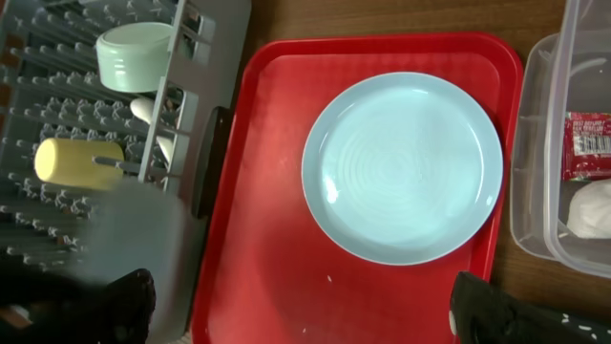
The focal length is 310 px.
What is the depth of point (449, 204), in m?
0.28
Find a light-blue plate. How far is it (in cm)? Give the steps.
Position in the image: (402, 163)
Opposite edges: (302, 169), (502, 169)
Size in the image = 502 - 302 = 200 px
True size ≈ 18.6 cm
Depth = focal length × true size / size in the image = 310 × 18.6 / 200 = 28.8 cm
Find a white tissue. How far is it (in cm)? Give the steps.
Position in the image: (588, 224)
Opposite edges: (589, 184), (589, 238)
Size in the image = 238 - 184 = 54 px
True size ≈ 3.8 cm
Depth = focal length × true size / size in the image = 310 × 3.8 / 54 = 21.8 cm
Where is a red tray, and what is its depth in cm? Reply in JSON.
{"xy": [289, 290], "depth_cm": 34.1}
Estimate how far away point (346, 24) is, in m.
0.36
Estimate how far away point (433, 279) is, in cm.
28.3
